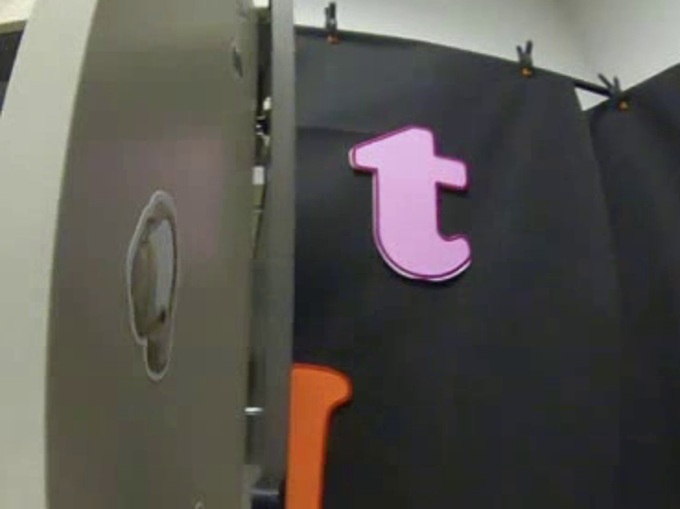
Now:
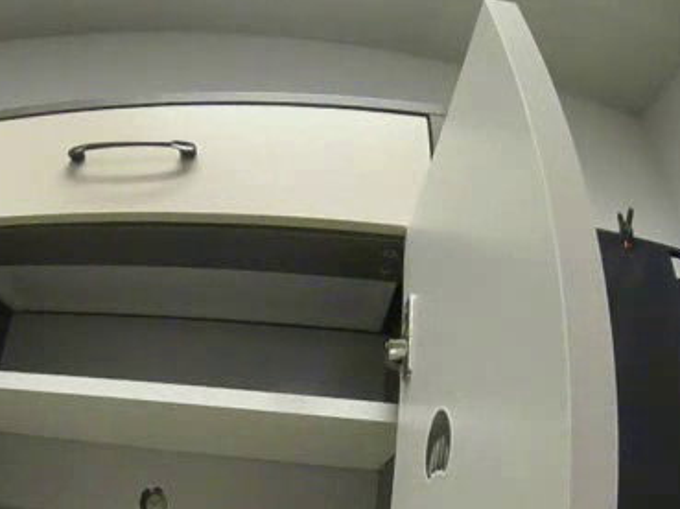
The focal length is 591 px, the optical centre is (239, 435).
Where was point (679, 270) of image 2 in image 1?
[584, 101]
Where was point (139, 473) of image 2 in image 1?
hidden
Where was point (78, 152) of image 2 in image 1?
out of view
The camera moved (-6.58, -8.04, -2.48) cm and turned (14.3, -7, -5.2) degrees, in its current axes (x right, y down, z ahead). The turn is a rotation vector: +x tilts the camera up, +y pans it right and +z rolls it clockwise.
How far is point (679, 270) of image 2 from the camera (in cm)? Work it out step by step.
Match in image 1: (584, 101)
Lens distortion: too large to triangulate
Depth by eye ≈ 98.7 cm
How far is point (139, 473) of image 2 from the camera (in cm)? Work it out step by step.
Match in image 1: hidden, so can't triangulate
Depth by eye ≈ 76.4 cm
